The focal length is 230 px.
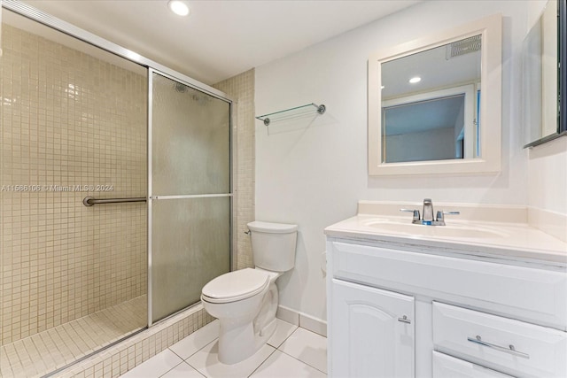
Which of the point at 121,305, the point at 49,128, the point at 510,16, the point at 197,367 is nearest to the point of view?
the point at 510,16

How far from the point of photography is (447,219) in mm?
1225

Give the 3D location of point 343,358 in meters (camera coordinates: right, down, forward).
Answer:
(0.26, 0.74, 1.00)

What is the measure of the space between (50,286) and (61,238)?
0.34 metres

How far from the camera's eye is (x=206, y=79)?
225 cm

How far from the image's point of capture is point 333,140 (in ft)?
5.22

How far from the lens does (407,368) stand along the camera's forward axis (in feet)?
2.81

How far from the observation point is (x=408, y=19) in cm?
135

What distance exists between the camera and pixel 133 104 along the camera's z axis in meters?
2.09

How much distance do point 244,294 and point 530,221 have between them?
1.47m

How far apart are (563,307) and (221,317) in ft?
4.55

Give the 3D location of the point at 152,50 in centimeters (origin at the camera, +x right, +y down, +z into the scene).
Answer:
(-102, -108, 178)

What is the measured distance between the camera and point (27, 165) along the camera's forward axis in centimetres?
155

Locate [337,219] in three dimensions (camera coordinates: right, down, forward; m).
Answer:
(0.37, 0.22, 1.59)

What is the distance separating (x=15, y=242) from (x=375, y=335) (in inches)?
87.7

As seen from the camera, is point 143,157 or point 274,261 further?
point 143,157

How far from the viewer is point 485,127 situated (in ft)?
3.74

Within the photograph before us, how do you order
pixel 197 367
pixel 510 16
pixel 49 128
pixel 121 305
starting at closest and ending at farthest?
pixel 510 16, pixel 197 367, pixel 49 128, pixel 121 305

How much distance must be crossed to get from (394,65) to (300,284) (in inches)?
63.9

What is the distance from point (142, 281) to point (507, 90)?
9.66ft

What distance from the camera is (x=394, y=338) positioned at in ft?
2.89

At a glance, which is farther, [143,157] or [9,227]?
[143,157]

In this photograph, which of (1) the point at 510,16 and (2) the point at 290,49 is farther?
(2) the point at 290,49
